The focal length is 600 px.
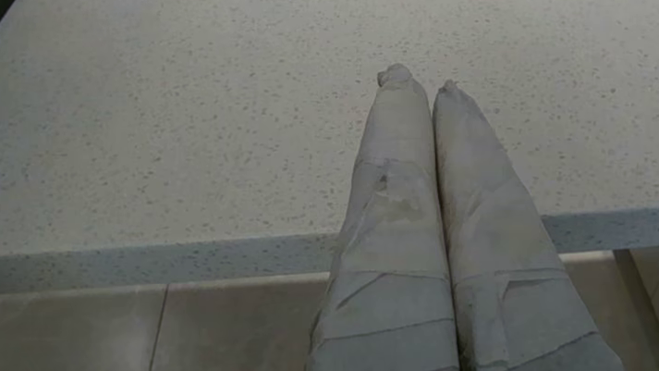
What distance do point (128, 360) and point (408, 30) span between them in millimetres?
1115

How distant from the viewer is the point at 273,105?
1.307ft

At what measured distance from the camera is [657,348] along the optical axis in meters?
1.171

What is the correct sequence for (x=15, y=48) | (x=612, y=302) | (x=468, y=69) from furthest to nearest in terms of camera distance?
(x=612, y=302), (x=15, y=48), (x=468, y=69)

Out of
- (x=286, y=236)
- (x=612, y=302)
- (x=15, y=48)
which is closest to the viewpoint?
(x=286, y=236)

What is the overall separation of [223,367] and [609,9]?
1095 mm

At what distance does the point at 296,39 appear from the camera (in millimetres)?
446

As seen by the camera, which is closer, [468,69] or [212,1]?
[468,69]

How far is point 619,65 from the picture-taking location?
38.9 centimetres

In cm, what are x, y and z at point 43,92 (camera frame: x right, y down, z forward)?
(-20.2, -6.6, 43.3)

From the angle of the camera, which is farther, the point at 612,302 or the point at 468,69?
the point at 612,302

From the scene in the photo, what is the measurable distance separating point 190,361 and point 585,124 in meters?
1.130

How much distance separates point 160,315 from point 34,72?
3.326 ft

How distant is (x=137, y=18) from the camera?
0.487 metres

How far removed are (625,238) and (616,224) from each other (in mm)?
16

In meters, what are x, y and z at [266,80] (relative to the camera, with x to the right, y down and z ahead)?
(-0.044, -0.074, 0.417)

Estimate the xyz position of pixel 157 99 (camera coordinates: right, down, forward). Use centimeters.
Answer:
(-11.8, -6.0, 41.6)

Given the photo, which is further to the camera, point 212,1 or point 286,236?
point 212,1

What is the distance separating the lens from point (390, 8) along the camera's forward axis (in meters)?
0.460

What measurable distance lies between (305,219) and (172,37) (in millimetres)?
217

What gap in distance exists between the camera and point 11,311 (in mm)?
1408

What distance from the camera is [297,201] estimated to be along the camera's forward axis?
13.41 inches

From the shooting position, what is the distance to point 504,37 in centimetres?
42.2
